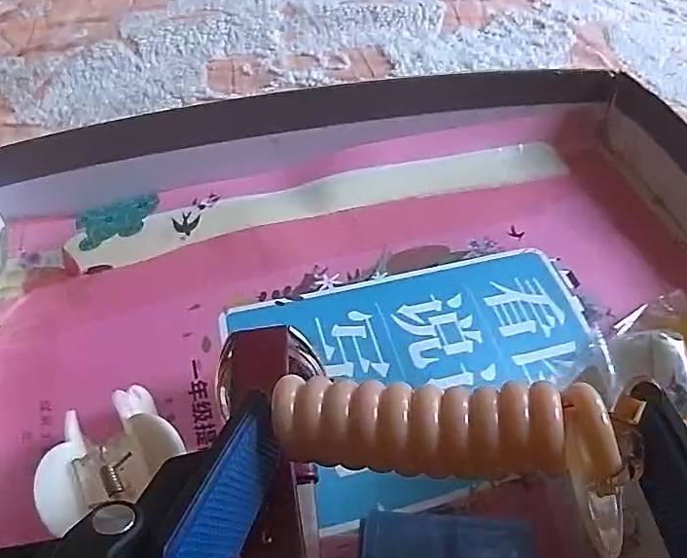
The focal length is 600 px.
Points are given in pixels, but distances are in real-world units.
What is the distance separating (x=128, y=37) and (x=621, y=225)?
32.0cm

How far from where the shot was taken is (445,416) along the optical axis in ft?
0.339

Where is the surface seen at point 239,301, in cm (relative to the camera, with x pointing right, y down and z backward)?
(-3.7, 0.8, -20.9)

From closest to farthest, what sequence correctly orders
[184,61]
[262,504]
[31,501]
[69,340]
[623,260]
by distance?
[262,504] < [31,501] < [69,340] < [623,260] < [184,61]

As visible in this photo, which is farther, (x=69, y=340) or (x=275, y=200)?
(x=275, y=200)

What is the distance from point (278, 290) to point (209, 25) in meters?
0.238

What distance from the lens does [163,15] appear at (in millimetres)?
379

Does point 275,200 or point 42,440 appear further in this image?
point 275,200

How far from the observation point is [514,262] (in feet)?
0.716

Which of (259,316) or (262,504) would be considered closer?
(262,504)

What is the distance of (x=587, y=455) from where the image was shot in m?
0.097

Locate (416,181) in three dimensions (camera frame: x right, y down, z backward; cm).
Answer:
(3.1, -4.2, -25.3)

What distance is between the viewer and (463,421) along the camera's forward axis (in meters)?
0.102

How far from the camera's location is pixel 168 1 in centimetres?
39.8

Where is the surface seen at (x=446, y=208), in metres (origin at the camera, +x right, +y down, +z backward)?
(0.042, -0.029, -0.242)

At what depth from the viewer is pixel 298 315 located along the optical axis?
203 millimetres

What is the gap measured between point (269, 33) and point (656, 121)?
238 mm

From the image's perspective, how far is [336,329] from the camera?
7.78 inches

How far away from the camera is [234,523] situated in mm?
93

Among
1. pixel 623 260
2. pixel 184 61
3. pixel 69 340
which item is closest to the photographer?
pixel 69 340

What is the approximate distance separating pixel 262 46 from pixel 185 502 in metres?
0.313

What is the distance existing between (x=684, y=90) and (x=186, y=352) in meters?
0.331

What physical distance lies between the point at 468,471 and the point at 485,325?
0.101 metres
